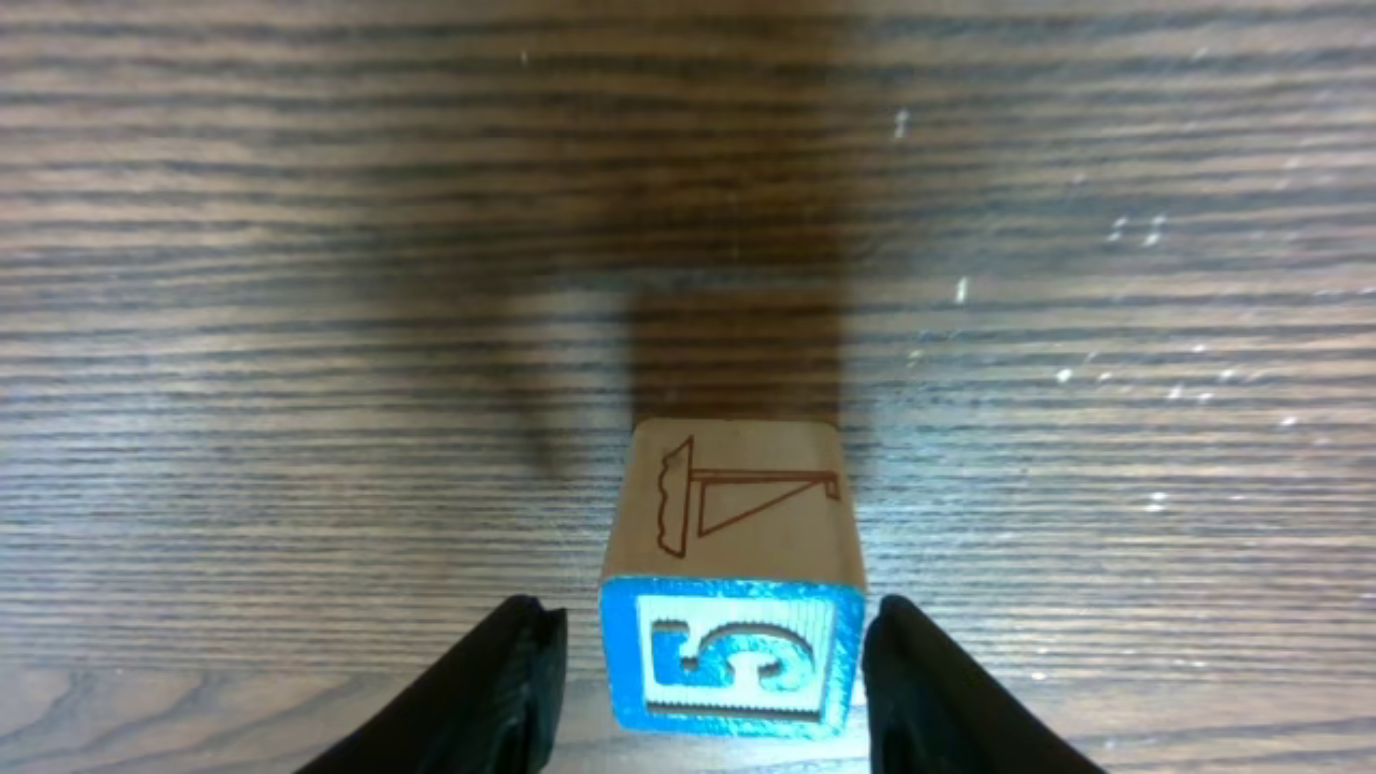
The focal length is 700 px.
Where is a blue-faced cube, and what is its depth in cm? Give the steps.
Location: (734, 572)
Edges: (603, 574), (863, 581)
Span in pixels = sqrt((863 - 603)**2 + (581 - 574)**2) = 260 px
Real span ~ 2.9 cm
Depth = focal length * real span / span in pixels = 700 * 2.9 / 260 = 7.8 cm
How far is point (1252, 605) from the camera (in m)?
0.11
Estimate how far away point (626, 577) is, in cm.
8.0
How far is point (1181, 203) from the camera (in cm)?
8.0
